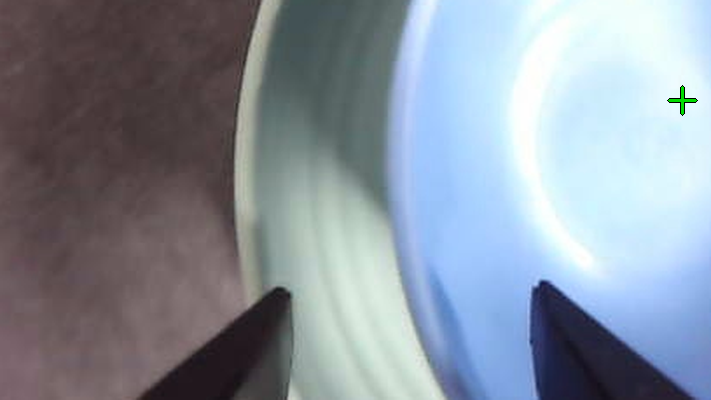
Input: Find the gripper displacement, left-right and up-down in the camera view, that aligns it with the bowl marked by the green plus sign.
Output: right by 5.6 cm, up by 1.5 cm
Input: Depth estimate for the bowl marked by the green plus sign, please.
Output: roughly 17.0 cm
